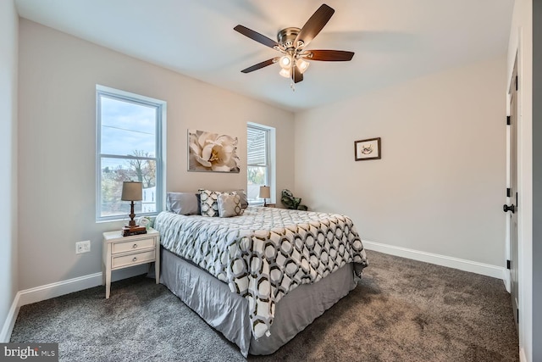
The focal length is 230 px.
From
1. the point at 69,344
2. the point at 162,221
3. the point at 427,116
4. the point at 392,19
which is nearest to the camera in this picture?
the point at 69,344

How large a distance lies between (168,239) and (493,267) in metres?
3.72

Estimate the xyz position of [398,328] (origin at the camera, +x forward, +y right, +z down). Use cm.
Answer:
(177, 97, 112)

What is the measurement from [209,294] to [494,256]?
3.25 meters

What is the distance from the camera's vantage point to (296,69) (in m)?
2.36

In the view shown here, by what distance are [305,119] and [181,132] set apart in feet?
8.33

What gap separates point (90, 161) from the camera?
8.13ft

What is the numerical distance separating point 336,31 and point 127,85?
2394 mm

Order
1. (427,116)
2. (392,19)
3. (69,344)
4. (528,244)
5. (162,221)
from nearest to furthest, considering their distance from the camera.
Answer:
(528,244)
(69,344)
(392,19)
(162,221)
(427,116)

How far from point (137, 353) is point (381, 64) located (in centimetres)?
368

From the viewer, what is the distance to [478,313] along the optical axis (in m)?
1.97

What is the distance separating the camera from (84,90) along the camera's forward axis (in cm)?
244

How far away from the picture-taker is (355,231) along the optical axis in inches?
95.7

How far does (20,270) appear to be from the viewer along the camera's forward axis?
210cm

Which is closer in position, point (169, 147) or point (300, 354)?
point (300, 354)

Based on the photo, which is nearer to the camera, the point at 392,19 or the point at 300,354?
the point at 300,354

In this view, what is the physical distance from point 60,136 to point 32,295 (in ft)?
4.93

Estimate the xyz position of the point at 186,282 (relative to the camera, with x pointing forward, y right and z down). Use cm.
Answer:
(215, -78, 94)

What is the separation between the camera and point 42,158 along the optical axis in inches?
87.0

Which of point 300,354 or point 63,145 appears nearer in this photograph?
point 300,354

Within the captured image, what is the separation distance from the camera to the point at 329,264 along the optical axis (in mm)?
2023

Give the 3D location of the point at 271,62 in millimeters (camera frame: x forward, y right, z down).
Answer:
(2275, 4, -1158)

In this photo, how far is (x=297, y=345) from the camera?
160 centimetres
